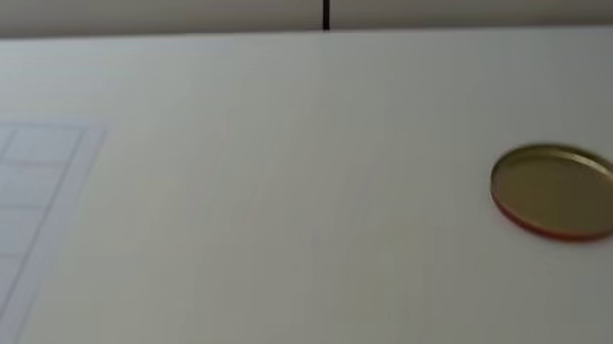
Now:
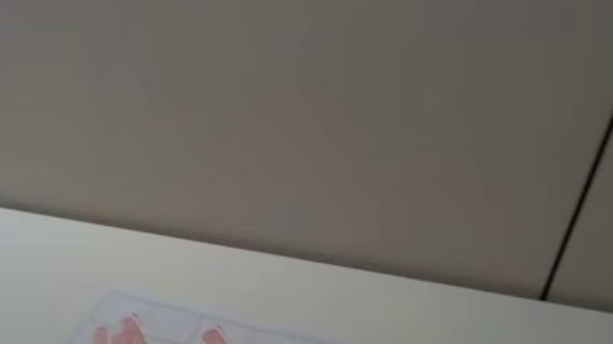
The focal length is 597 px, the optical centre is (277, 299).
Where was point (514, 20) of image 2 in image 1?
out of view
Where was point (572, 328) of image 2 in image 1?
[344, 54]
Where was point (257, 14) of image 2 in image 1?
out of view
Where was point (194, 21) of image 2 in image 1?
out of view
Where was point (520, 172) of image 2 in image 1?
out of view
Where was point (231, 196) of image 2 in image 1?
out of view
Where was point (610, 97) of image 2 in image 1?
out of view
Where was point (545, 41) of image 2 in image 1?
out of view
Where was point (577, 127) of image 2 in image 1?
out of view
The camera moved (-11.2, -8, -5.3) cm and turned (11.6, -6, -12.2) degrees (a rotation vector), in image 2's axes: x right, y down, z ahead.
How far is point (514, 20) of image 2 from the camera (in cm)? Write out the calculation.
In image 1: out of view, so can't triangulate
Estimated depth: about 34.8 cm
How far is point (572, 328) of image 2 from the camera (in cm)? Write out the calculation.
In image 1: (344, 54)
Lens distortion: small
Without the rotation = (344, 54) rotated by (-11.6, 6, 12.2) degrees = (439, 207)
Disparity in x = 439 - 572 = -133 px
Pixels from centre = 439 - 277 = 162 px
Depth = (focal length * move right - pixels from centre * move ahead) / disparity = (597 * (-11.2) - 162 * (-5.3)) / (-133) = (-6686.4 - (-858.6)) / (-133) = -5827.8 / (-133) = 43.8 cm
